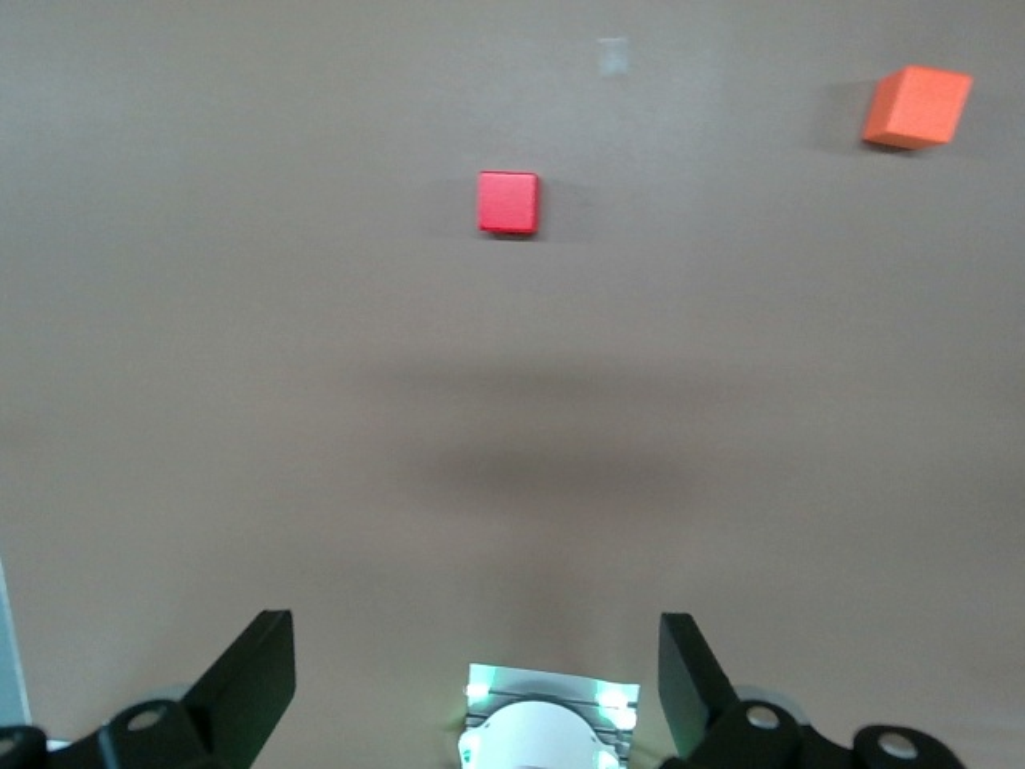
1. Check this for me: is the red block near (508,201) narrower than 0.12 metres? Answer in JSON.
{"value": true}
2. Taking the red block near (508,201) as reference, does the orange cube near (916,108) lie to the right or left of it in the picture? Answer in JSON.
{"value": "right"}
